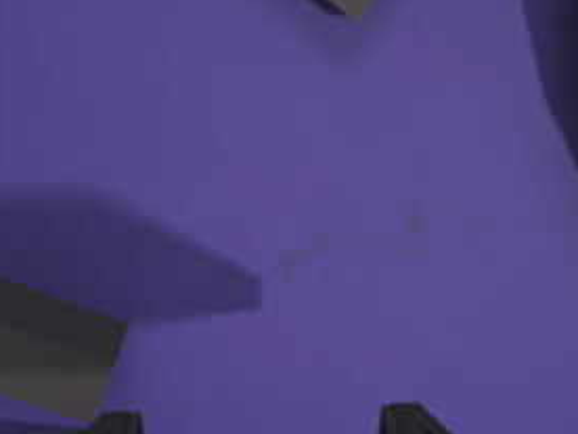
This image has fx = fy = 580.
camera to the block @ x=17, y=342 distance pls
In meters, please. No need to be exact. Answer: About 0.12 meters.
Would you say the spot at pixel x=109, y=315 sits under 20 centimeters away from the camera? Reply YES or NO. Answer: YES.
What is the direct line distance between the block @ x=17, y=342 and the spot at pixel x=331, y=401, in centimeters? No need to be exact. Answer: About 8 centimeters.
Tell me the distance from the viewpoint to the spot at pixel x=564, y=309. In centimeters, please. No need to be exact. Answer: About 14 centimeters.
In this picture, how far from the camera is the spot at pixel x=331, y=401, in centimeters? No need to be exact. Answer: About 15 centimeters.
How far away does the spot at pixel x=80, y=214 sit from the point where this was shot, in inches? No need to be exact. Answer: About 5 inches.
